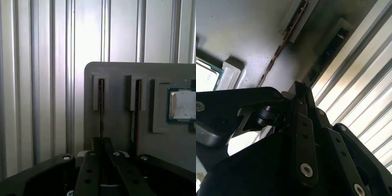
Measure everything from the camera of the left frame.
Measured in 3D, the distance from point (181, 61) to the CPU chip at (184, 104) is 50 mm.
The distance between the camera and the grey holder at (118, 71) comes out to 172 mm.
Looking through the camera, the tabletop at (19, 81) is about 174 mm away.
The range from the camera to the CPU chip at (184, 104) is 170 mm.
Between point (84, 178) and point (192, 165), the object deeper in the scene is point (192, 165).
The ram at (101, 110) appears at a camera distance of 169 mm.
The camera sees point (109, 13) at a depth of 175 mm.
